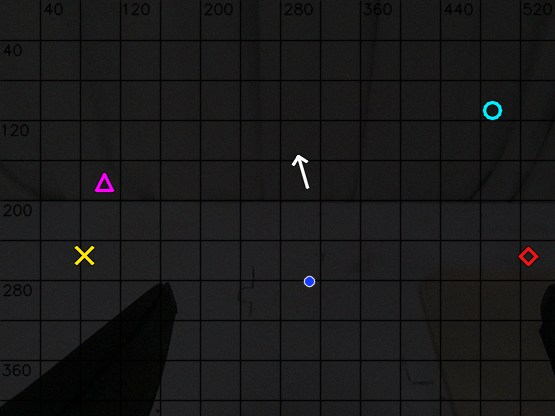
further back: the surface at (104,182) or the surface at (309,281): the surface at (104,182)
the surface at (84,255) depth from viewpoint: 51.4 centimetres
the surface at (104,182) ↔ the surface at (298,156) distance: 24.6 centimetres
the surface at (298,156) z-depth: 53.1 centimetres
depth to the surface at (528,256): 49.5 centimetres
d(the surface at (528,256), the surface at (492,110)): 17.2 centimetres
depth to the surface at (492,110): 49.3 centimetres
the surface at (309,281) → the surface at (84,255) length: 25.1 centimetres
